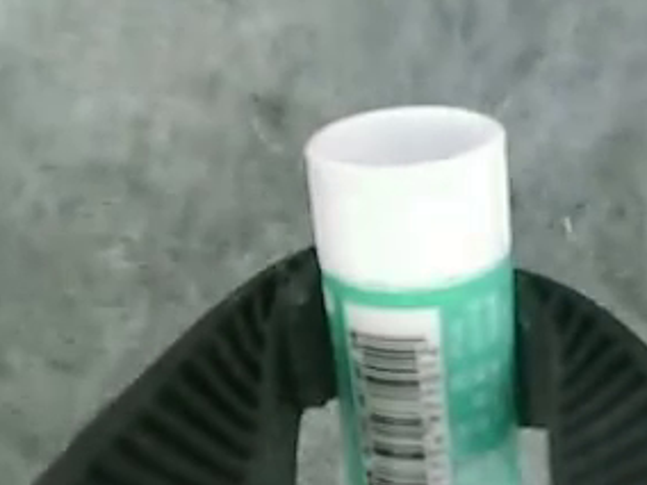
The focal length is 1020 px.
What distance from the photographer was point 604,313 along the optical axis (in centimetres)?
12.1

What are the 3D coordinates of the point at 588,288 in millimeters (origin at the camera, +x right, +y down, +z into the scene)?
(41, 7, 156)

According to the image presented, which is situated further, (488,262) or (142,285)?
(142,285)

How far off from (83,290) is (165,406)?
0.065 metres

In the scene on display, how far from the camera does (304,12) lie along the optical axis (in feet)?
0.485

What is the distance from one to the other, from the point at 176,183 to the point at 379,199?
0.054m

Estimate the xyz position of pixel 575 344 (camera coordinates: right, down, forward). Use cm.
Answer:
(2.9, 1.2, 11.7)

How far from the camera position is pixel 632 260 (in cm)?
15.4

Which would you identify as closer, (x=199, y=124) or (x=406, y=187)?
(x=406, y=187)

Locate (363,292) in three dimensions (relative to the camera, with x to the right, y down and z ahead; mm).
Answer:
(5, 6, 119)

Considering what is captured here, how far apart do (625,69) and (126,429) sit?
85mm

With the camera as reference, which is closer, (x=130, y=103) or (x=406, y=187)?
(x=406, y=187)

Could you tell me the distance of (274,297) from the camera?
12.7cm

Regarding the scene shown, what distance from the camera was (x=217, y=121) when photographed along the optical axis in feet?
0.512

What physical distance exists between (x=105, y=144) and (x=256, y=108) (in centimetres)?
2.3

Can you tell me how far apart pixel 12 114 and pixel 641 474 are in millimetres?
106

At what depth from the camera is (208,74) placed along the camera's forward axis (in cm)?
15.3

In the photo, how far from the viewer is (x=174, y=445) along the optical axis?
0.341 feet

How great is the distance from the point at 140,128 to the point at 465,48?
1.97 inches

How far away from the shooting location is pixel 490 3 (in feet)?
0.472

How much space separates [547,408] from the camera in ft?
0.383
